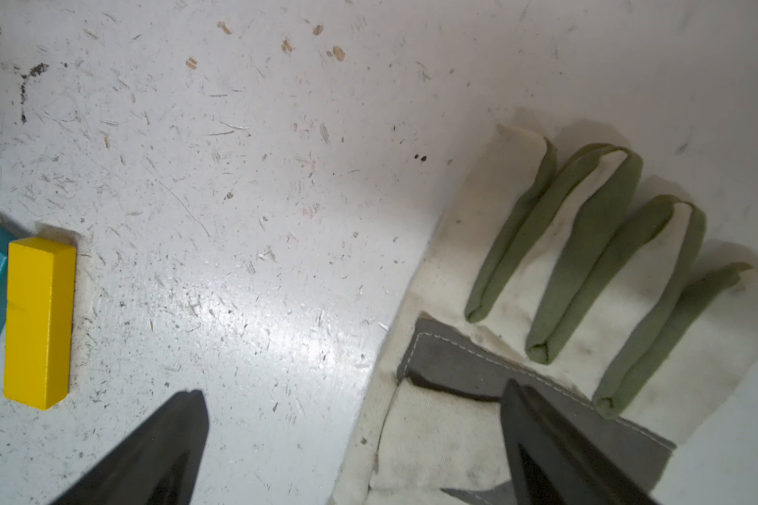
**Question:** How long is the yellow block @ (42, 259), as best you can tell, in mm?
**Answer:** 92 mm

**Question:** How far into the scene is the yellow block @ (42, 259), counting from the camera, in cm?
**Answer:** 18.8 cm

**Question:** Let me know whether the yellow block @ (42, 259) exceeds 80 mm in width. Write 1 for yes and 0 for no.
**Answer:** 0

